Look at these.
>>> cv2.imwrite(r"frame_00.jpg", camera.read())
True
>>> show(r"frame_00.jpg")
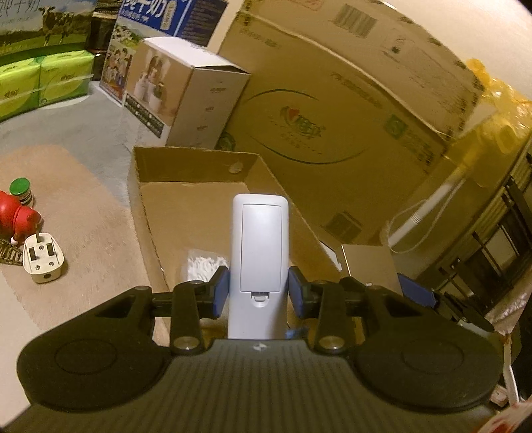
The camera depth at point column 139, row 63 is 29 cm.
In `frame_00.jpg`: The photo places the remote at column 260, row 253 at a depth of 15 cm.
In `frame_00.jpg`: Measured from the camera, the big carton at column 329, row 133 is 35 cm away.
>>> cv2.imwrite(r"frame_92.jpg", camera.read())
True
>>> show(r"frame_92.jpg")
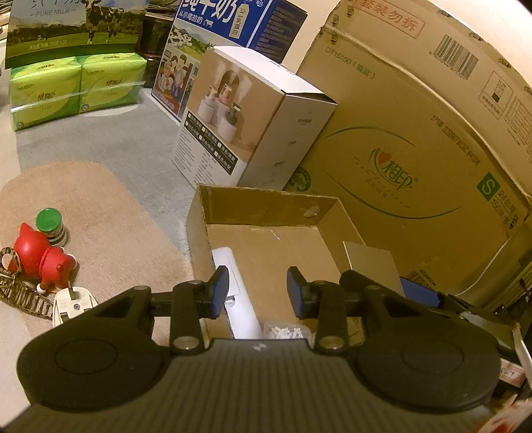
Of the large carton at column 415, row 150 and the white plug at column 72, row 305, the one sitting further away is the large carton.
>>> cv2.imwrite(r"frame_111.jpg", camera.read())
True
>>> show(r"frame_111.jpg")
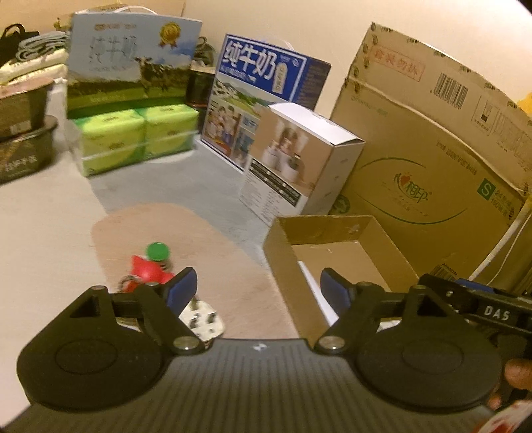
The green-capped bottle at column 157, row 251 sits 28 cm from the camera.
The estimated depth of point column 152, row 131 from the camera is 44 cm.
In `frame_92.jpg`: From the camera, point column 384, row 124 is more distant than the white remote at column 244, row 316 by 7 cm.
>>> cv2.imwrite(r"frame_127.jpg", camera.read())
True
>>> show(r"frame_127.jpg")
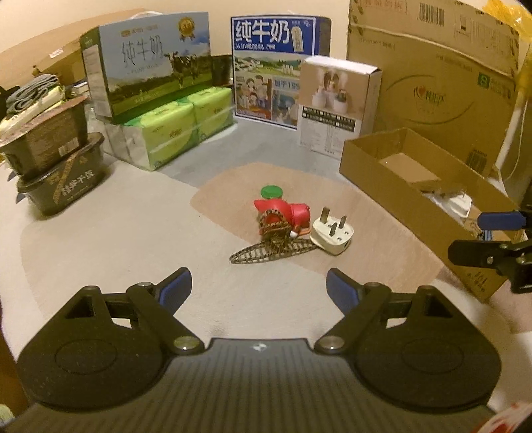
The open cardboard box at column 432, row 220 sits 27 cm from the camera.
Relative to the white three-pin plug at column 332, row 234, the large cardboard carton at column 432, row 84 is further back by 8 cm.
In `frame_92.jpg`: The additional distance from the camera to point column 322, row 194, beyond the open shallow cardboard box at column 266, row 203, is 7 cm.
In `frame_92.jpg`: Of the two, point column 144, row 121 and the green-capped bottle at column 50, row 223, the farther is point column 144, row 121.
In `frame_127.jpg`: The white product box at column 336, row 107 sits 41 cm from the camera.
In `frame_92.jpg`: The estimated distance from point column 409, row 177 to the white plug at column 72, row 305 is 40 cm.
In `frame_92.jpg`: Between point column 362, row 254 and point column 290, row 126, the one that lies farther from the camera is point column 290, row 126.
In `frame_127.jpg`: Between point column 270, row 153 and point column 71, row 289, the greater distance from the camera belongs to point column 270, row 153.
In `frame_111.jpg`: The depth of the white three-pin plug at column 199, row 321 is 24 cm.
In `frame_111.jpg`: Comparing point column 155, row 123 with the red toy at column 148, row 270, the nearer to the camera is the red toy at column 148, row 270.
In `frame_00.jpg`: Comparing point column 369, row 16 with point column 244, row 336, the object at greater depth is point column 369, row 16.
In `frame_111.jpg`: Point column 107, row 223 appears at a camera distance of 32 cm.
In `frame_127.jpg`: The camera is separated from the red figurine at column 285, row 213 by 30 cm.
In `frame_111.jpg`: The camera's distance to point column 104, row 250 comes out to 29 cm.
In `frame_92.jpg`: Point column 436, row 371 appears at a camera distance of 4 cm.
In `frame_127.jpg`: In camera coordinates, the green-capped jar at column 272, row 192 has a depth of 34 cm.
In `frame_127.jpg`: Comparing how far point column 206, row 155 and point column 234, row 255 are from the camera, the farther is point column 206, row 155.
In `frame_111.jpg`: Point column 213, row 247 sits 36 cm from the camera.
